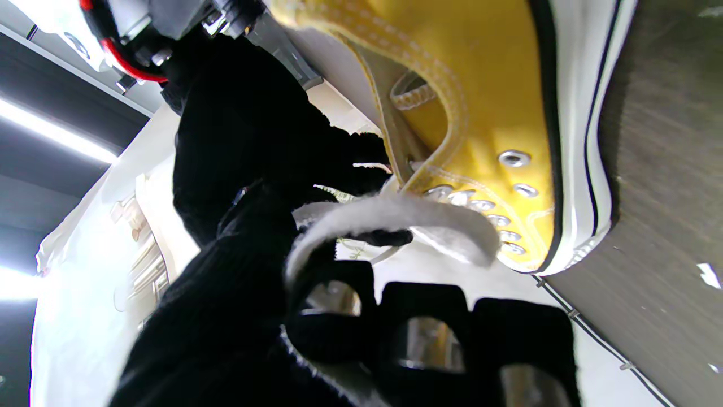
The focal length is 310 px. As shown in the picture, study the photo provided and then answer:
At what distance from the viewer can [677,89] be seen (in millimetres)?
82

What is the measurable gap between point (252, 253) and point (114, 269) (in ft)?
2.830

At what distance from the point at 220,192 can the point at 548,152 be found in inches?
5.10

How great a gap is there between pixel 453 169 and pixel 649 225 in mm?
105

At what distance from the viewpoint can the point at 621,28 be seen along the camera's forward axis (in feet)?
0.249

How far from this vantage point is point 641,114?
9.7cm

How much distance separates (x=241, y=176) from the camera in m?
0.147

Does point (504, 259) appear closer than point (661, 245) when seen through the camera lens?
No

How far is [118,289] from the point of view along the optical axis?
2.370 feet

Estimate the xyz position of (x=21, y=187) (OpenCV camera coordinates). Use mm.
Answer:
(-2965, -291, 2732)

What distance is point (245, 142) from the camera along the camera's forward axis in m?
0.149

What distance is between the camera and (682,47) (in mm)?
73

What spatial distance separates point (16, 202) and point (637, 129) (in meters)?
3.953

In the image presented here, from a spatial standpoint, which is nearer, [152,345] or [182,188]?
[152,345]

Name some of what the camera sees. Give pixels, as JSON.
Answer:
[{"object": "shoelace", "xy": [389, 217]}]

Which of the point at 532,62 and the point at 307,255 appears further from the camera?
the point at 307,255

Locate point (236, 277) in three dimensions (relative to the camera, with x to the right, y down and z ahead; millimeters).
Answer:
(-33, 17, 89)

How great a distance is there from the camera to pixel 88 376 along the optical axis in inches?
26.05
